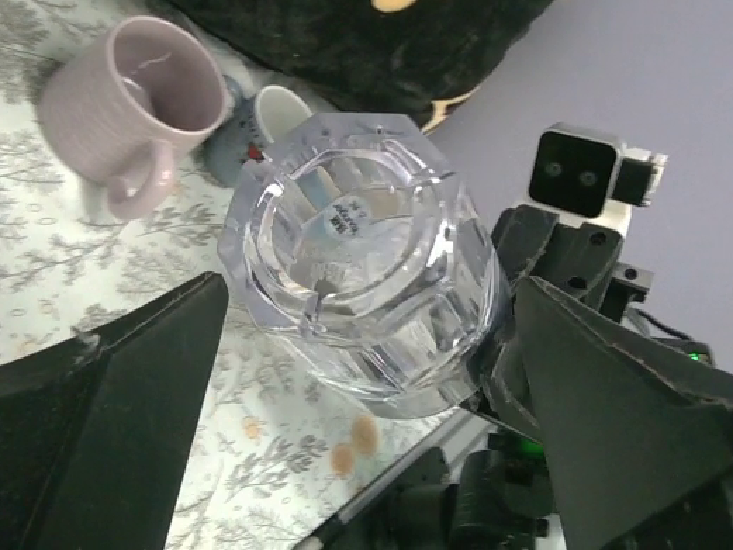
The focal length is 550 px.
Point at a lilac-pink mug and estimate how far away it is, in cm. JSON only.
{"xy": [125, 109], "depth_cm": 34.0}
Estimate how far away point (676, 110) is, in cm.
62.7
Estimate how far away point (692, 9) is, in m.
0.609
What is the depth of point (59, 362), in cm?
8.7
